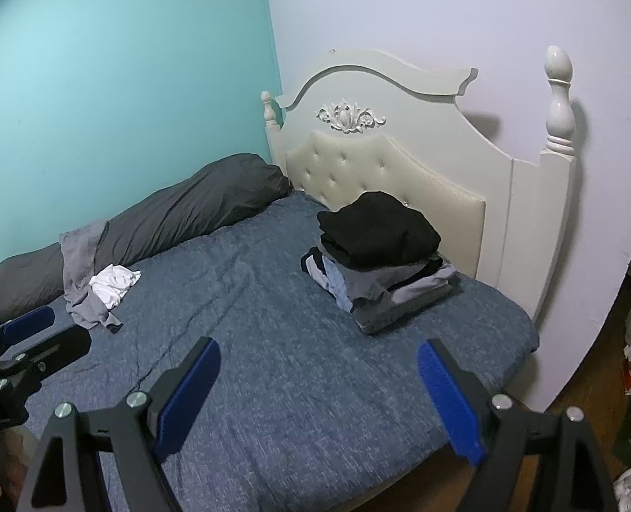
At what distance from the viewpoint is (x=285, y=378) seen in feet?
1.819

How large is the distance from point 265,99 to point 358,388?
141.4 cm

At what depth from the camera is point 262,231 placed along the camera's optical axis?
1.174 m

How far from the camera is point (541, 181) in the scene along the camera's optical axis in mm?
413

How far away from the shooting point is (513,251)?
0.543 metres

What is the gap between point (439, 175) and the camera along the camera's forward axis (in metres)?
0.663

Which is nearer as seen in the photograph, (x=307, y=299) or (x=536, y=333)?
(x=536, y=333)

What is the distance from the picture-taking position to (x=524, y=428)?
59 millimetres

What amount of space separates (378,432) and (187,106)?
151.5 cm

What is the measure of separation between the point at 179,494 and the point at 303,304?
0.548m

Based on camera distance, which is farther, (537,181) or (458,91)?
(458,91)

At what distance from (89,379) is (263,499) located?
60.8cm

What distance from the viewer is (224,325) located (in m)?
0.736

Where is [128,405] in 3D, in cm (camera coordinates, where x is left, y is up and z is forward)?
(6.0, -4.7, 6.9)

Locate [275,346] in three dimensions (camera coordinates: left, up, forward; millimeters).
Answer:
(93, -208, 642)

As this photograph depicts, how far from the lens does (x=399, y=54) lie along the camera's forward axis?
67.7cm

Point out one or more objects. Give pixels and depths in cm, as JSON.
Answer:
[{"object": "cream headboard", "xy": [414, 145], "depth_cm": 69.1}, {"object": "crumpled white garment", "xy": [115, 285], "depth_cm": 93.6}, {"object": "blue bed", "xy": [283, 364], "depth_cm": 58.9}, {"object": "loose grey garment", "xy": [82, 271], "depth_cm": 97.3}, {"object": "long dark grey pillow", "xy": [171, 224], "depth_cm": 115.9}]
